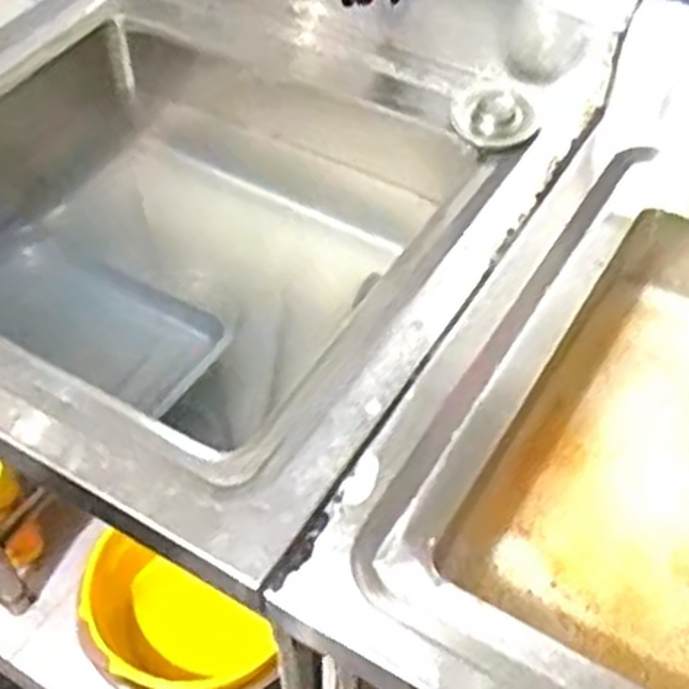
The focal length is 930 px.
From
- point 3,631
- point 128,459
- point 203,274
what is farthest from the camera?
point 3,631

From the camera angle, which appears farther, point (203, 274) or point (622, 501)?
point (203, 274)

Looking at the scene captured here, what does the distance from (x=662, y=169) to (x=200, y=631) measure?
3.128 feet

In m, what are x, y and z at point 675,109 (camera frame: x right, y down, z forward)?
(0.294, -0.208, 0.846)

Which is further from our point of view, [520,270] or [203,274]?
[203,274]

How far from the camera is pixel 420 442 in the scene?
648mm

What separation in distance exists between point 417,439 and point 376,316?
0.125 meters

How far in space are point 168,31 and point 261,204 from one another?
24.9 cm

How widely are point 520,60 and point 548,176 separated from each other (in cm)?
17.2

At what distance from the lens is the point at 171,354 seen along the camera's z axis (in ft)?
2.942

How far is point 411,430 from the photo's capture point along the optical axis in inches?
25.68

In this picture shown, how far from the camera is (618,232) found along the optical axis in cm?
80.0

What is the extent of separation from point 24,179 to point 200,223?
20.6 centimetres

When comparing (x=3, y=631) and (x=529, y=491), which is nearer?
(x=529, y=491)

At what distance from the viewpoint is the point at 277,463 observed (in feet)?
2.090

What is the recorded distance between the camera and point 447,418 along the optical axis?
662mm

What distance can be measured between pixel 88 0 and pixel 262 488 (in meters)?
0.643

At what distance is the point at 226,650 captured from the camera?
4.562 feet

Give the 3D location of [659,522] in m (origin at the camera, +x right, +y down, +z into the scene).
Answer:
(0.246, 0.140, 0.726)

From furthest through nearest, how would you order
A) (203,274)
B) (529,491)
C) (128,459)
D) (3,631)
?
(3,631) > (203,274) > (529,491) > (128,459)

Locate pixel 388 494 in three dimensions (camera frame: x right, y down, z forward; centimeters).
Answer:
(2.9, 10.2, 62.1)

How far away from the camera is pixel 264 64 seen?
111.1 centimetres

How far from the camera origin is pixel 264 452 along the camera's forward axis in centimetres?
64.6
